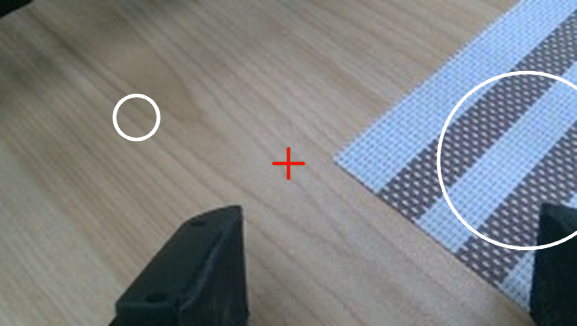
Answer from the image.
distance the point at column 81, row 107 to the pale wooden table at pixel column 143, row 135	2.0 centimetres
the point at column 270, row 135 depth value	13.0 centimetres
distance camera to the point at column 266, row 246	11.2 centimetres
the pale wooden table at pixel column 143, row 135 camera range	13.3 centimetres
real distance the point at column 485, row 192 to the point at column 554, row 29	6.4 centimetres
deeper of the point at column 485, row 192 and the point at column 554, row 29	The point at column 554, row 29
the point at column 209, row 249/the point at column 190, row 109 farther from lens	The point at column 190, row 109
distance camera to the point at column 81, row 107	14.0 centimetres
